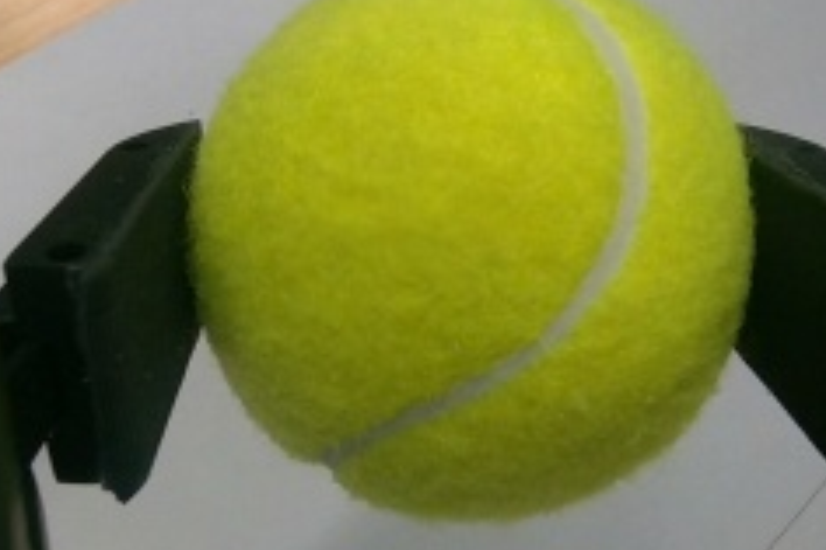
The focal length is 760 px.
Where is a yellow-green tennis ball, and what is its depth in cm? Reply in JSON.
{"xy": [474, 232], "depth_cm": 7.7}
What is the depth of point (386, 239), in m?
0.08
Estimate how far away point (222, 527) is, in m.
0.21
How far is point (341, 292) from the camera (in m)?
0.08
